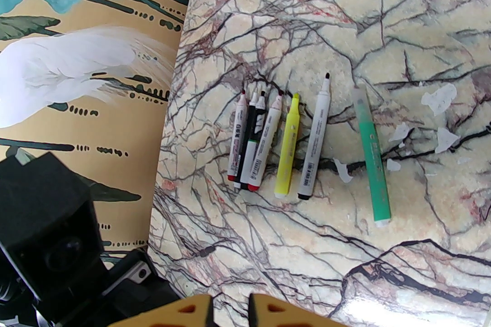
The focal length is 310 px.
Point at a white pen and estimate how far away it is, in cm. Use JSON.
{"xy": [323, 101], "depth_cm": 31.6}
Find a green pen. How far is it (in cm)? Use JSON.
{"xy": [377, 185], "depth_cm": 24.4}
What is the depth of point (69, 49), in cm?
63.8
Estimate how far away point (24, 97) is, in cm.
57.6
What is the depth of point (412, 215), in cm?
21.8
